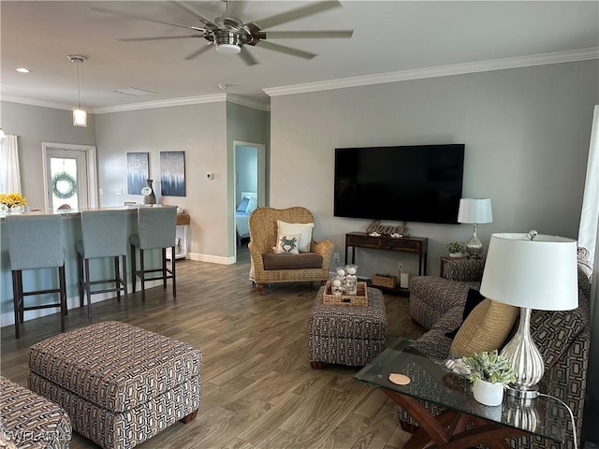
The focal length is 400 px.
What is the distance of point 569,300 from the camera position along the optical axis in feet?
5.04

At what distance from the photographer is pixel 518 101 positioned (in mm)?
4402

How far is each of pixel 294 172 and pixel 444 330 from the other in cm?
378

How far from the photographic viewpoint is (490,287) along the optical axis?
164 cm

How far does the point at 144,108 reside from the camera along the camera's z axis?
288 inches

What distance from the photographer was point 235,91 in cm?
618

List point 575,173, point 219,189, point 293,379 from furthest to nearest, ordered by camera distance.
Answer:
point 219,189, point 575,173, point 293,379

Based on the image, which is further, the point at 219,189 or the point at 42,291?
the point at 219,189

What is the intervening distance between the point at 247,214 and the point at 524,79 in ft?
19.8

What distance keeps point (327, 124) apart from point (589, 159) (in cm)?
312

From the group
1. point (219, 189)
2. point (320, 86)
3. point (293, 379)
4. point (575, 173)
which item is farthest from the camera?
point (219, 189)

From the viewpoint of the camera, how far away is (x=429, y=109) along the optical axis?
4.91 metres

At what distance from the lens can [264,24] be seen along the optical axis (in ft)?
9.75

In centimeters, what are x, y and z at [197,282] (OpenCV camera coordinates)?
(-146, 82, 564)

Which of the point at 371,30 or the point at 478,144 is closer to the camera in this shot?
the point at 371,30

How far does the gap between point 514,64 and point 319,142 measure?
8.35 feet

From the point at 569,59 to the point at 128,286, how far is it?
5701 mm

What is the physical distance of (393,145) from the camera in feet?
16.9

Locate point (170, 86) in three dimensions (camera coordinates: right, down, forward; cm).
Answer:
(-190, -204, 585)

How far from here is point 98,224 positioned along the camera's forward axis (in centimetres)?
410

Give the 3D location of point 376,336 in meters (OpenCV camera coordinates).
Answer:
(0.57, 0.83, 2.95)

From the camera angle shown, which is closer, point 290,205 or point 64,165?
point 290,205

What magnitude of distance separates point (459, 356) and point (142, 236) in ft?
12.4
